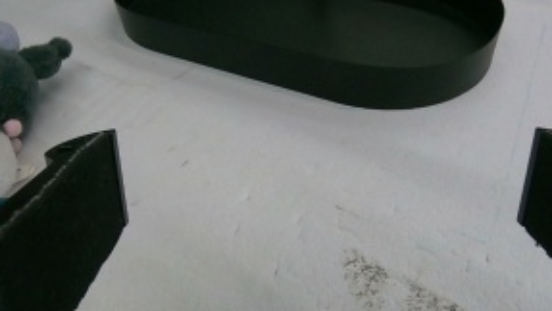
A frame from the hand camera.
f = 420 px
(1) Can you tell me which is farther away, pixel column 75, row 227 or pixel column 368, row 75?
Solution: Pixel column 368, row 75
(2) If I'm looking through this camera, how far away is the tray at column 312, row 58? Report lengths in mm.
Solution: Approx. 236 mm
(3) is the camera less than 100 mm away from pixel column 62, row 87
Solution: No
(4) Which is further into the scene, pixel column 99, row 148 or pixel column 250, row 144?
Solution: Pixel column 250, row 144
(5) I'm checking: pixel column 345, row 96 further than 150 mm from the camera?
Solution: Yes
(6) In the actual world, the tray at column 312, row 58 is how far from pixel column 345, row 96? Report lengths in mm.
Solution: Approx. 30 mm
